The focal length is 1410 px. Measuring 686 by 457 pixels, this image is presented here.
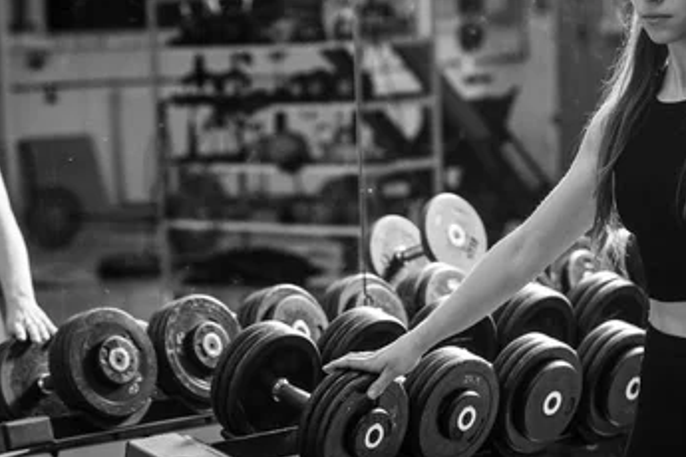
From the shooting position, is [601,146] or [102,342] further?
[102,342]

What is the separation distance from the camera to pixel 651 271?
2036 millimetres

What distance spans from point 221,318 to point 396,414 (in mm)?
850

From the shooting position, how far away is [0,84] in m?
5.81

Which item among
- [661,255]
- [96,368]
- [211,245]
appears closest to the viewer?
[661,255]

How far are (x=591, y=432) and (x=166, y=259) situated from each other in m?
3.91

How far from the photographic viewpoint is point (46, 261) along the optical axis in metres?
4.07

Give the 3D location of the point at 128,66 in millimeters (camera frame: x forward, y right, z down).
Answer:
(6575, -1000, -754)

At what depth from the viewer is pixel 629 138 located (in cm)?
203

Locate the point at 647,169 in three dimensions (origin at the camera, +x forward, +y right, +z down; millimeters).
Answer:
(1988, 430, -83)

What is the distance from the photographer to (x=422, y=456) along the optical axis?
2.43 m

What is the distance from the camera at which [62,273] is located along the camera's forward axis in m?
4.57

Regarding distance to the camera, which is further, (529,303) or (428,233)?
(428,233)

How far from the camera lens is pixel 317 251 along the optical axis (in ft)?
22.9

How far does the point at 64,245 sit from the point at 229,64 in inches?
83.7

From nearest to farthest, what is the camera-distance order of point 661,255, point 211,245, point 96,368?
point 661,255, point 96,368, point 211,245

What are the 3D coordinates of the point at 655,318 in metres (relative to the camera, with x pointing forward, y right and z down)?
(2.06, 0.46, 0.13)

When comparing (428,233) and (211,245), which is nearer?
(428,233)

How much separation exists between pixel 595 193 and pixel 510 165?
523 centimetres

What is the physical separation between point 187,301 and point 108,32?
3746 millimetres

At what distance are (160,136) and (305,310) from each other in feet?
11.5

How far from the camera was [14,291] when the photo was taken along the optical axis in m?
2.97

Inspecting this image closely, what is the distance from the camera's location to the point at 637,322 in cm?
311
